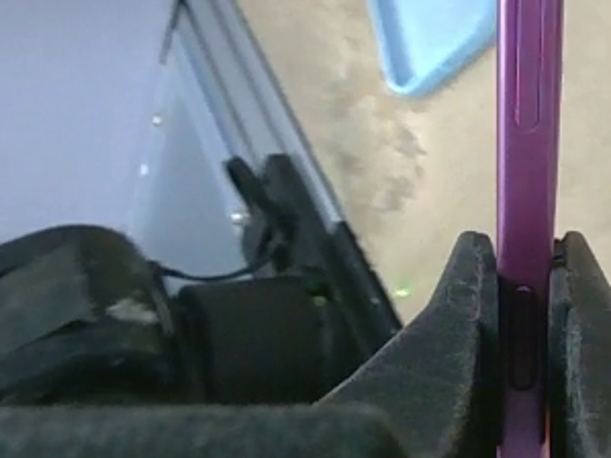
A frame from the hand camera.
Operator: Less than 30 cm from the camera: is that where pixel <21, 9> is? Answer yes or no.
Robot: no
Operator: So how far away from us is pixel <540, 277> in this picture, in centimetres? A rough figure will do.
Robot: About 11 cm.
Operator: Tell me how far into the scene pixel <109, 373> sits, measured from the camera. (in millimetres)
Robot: Maybe 344 mm.
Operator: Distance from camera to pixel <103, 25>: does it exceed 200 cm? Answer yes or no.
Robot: no
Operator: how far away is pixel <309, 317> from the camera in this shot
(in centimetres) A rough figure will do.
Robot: Depth: 40 cm.
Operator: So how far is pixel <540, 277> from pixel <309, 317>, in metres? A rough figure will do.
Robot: The distance is about 0.29 m.
